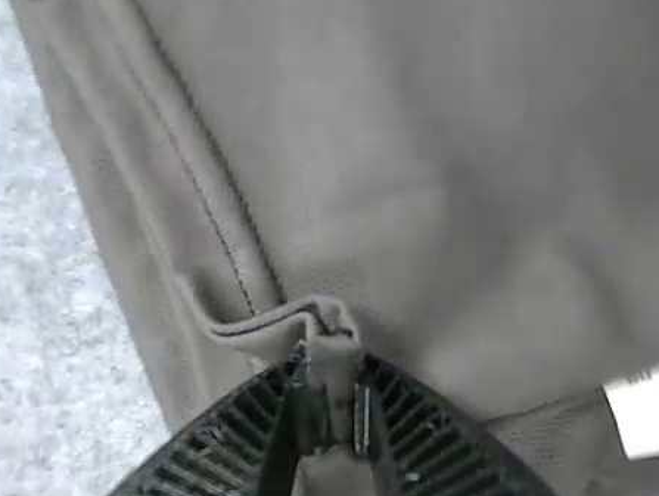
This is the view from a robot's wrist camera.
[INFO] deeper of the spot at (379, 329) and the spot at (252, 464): the spot at (379, 329)
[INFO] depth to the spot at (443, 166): 0.13 m
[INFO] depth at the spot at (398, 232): 0.13 m
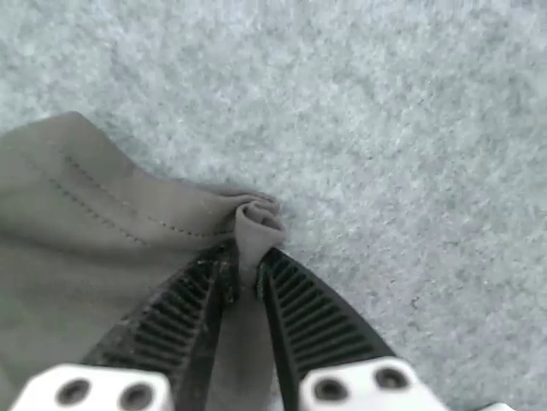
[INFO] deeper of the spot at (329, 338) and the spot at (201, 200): the spot at (201, 200)
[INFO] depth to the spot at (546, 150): 0.13 m
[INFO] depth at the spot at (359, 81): 0.11 m
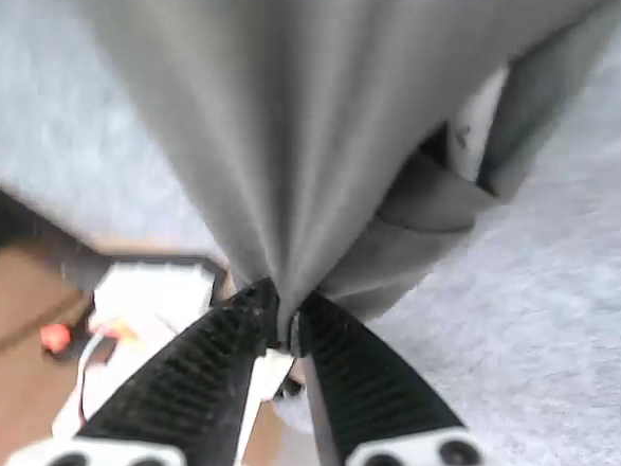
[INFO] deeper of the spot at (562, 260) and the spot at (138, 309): the spot at (138, 309)
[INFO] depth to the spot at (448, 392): 0.24 m
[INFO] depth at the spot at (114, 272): 0.22 m
